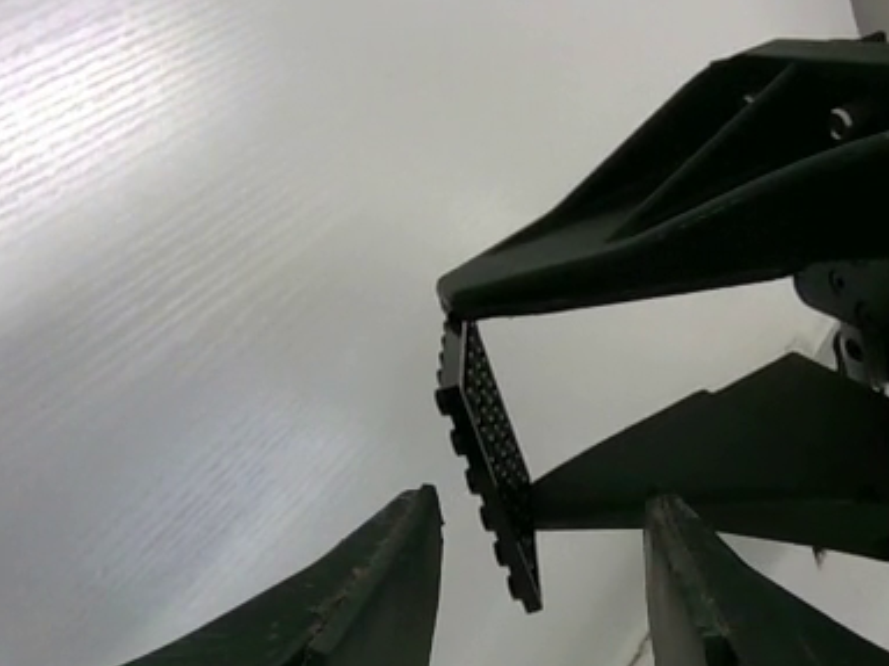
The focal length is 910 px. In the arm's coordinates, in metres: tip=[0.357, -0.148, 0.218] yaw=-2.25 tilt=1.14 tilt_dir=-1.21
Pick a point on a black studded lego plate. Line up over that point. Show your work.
Black studded lego plate: pixel (502, 481)
Going straight down, the gripper lands at: (68, 475)
Error right in the image ≈ 0.014 m
Error up in the image ≈ 0.003 m
Image right, in the arm's axes = (cos(yaw), sin(yaw)) = (cos(-2.25), sin(-2.25)) = (-0.628, -0.778)
Image up, in the arm's axes = (-sin(yaw), cos(yaw)) = (0.778, -0.628)
Move = error right × image right + error up × image up = 0.014 × (-0.628, -0.778) + 0.003 × (0.778, -0.628) = (-0.006, -0.013) m
Target = tip + move = (0.357, -0.148) + (-0.006, -0.013) = (0.351, -0.161) m
Length of the move = √((-0.006)² + (-0.013)²) = 0.014 m
Lined up before the move (within 0.02 m)? 0.014 < 0.02, so yes
